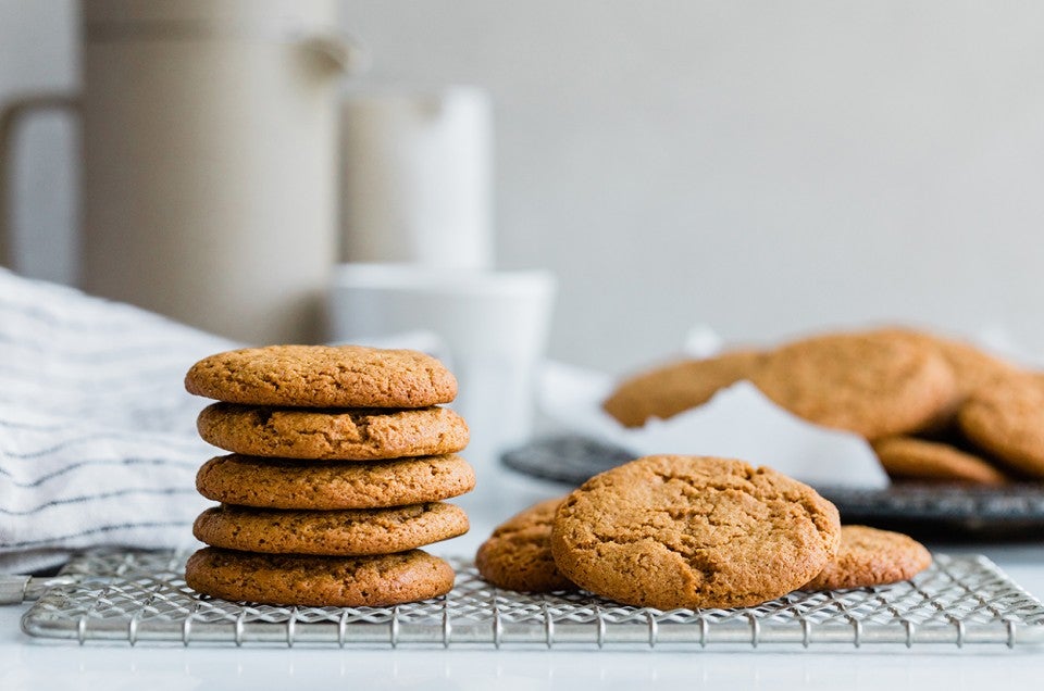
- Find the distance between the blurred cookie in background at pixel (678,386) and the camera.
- 0.646 metres.
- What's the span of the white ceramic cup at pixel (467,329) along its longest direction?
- 0.084 metres.
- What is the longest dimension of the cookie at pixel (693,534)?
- 0.072 metres.
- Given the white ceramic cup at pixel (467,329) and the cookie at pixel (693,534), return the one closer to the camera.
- The cookie.
